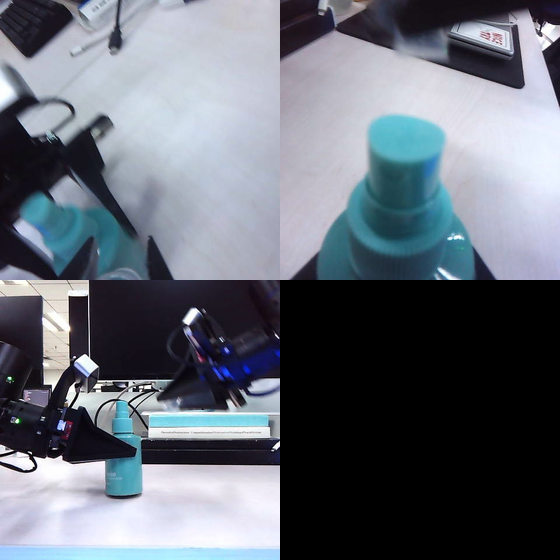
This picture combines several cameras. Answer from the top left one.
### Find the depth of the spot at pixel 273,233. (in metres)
0.185

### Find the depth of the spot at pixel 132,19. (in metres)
0.475

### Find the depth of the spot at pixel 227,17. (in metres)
0.344

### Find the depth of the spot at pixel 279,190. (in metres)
0.198

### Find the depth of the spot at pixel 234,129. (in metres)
0.246

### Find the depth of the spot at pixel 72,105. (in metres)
0.409

